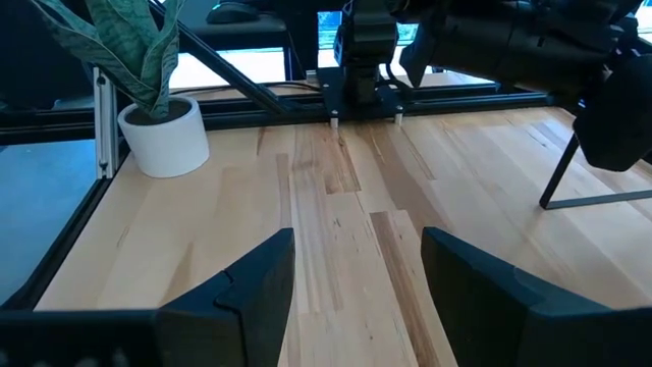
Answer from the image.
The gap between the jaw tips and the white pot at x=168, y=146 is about 377 millimetres.
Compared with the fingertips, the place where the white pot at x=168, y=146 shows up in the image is higher.
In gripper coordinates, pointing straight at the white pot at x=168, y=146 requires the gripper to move down.
